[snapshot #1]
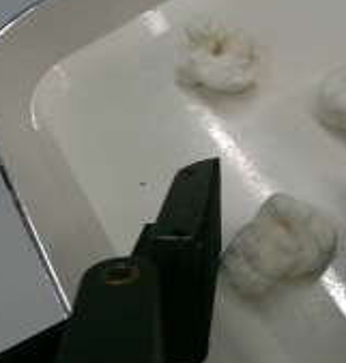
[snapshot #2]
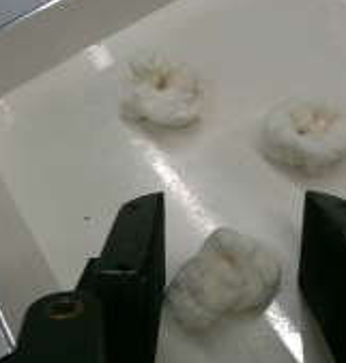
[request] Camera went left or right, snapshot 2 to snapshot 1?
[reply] left
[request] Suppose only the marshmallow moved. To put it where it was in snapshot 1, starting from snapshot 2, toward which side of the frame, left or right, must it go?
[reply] right
